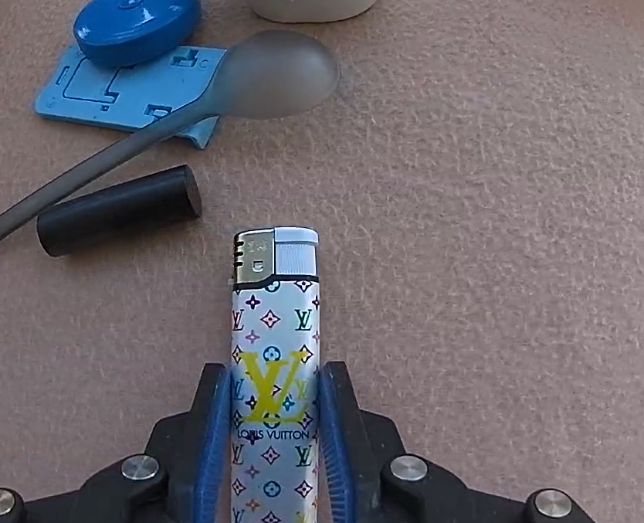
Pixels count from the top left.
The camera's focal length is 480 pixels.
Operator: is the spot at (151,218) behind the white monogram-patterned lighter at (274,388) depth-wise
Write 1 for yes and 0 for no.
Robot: 1
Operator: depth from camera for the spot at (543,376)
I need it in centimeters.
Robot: 12.6 cm
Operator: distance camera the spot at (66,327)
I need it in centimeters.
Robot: 13.6 cm
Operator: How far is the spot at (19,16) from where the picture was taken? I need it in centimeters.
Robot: 17.4 cm
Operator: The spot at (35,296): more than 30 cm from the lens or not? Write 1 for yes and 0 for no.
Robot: 0
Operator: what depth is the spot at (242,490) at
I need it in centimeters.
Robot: 11.0 cm
